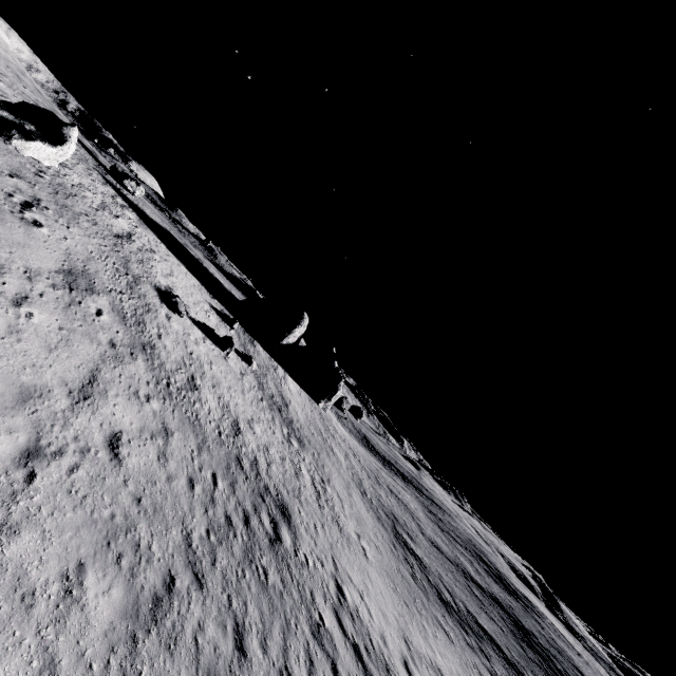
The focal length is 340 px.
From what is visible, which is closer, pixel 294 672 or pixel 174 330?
pixel 294 672

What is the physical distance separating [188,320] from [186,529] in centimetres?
1668

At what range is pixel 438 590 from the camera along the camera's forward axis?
29.3m

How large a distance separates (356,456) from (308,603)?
113 ft

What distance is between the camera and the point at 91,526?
25.7ft

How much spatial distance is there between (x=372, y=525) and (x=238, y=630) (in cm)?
2204

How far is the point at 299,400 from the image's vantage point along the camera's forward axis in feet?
133

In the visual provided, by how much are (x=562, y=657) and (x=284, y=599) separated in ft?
163

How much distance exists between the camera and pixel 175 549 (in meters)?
9.54

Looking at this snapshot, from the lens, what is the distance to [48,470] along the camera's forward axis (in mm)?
7871

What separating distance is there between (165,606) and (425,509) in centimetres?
6312

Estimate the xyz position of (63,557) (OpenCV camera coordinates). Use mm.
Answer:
(-5588, 4468, 6891)

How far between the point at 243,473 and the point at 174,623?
8.50m

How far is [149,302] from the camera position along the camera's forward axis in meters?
20.0

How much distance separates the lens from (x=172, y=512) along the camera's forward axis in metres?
10.4

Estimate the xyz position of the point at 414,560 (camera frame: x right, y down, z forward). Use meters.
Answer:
(7.02, 20.38, 30.98)

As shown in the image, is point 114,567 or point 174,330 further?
point 174,330

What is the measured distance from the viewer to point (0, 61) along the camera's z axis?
1054 inches

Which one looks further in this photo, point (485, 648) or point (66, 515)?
point (485, 648)

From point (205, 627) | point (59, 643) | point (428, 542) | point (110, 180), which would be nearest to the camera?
point (59, 643)

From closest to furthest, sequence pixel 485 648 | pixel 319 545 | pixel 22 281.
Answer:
pixel 22 281 → pixel 319 545 → pixel 485 648

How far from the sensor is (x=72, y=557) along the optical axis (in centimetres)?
703

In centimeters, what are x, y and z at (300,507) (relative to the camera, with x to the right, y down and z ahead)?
(-217, 979, 1952)
